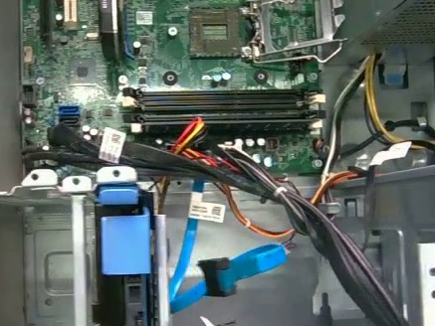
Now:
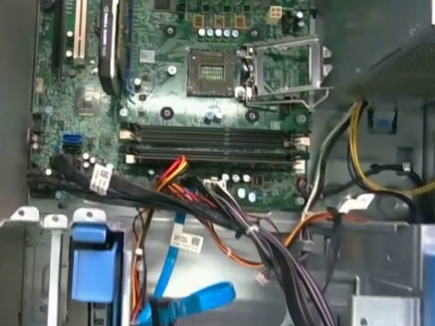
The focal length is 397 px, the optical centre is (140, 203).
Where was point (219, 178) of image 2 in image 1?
[233, 143]
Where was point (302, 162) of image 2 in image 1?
[319, 120]
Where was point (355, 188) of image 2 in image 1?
[375, 145]
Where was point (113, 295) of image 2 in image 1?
[150, 266]
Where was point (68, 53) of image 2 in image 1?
[57, 17]
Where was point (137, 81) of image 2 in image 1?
[137, 44]
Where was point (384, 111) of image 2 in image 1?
[395, 65]
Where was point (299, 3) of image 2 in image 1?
out of view
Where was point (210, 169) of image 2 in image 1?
[222, 135]
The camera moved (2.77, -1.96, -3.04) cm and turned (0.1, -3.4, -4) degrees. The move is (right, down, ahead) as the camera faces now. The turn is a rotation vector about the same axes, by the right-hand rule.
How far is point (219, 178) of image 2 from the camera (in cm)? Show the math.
Match in image 1: (233, 143)
Lens distortion: small
With the camera's turn undone = (233, 143) rotated by (-0.1, 3.4, 4) degrees = (262, 150)
Shift in x = 262 - 219 = 43 px
Pixels from centre = 262 - 140 = 122 px
Depth = (focal length * move right - pixels from centre * move ahead) / shift = (397 * 2.77 - 122 * (-3.04)) / 43 = (1099.69 - (-370.88)) / 43 = 1470.57 / 43 = 34.2 cm
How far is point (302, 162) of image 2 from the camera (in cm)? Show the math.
Match in image 1: (319, 120)
Lens distortion: small
With the camera's turn undone = (319, 120) rotated by (-0.1, 3.4, 4) degrees = (354, 132)
Shift in x = 354 - 302 = 52 px
Pixels from centre = 354 - 140 = 214 px
Depth = (focal length * move right - pixels from centre * move ahead) / shift = (397 * 2.77 - 214 * (-3.04)) / 52 = (1099.69 - (-650.56)) / 52 = 1750.25 / 52 = 33.7 cm
